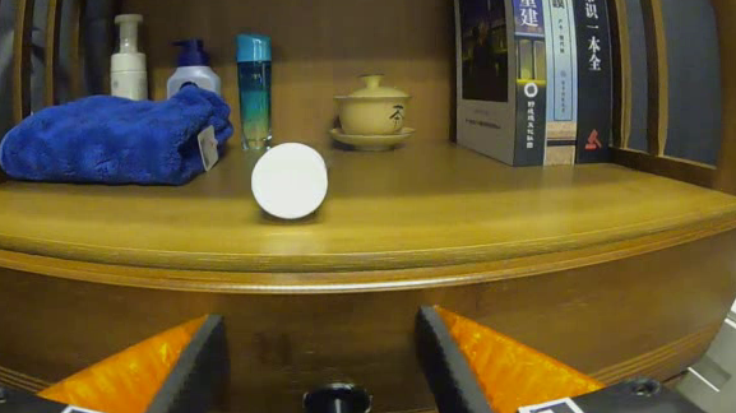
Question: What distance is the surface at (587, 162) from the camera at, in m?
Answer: 0.395 m, roughly.

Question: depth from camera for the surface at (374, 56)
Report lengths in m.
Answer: Maybe 0.561 m.

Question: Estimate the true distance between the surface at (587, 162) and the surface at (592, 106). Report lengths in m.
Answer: roughly 0.067 m

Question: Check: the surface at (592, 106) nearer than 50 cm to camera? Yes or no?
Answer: yes

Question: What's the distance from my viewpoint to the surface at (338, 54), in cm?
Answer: Close to 55.6 cm.

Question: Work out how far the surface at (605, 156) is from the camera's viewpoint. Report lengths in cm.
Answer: Around 39.7 cm.

